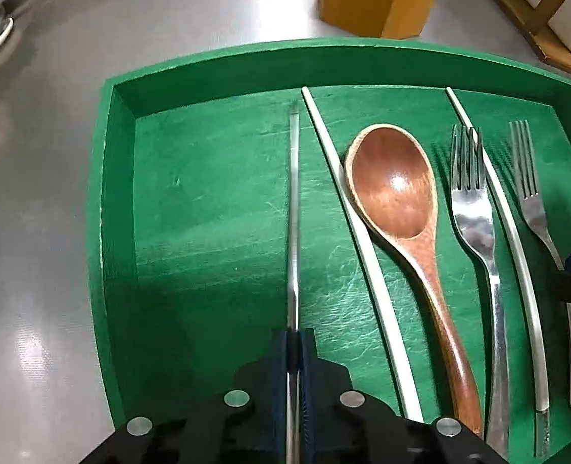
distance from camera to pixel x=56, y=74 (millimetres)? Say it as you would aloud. One hundred eighty-four millimetres
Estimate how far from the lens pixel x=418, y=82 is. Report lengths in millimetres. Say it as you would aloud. One hundred sixty millimetres
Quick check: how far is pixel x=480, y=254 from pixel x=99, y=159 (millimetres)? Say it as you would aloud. One hundred eighty-one millimetres
